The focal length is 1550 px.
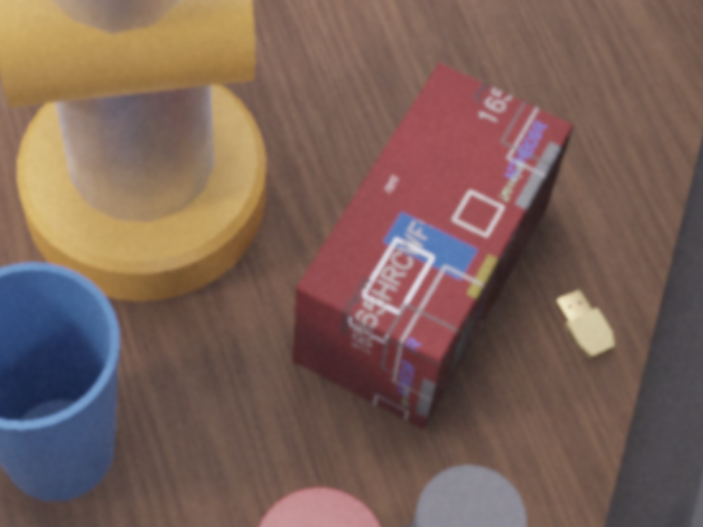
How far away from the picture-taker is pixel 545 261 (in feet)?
2.392

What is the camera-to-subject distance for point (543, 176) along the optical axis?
664 mm

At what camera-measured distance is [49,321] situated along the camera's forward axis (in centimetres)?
62.5

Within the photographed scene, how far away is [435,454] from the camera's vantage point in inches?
26.81

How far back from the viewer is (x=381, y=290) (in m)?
0.634

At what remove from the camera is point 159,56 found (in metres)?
0.566
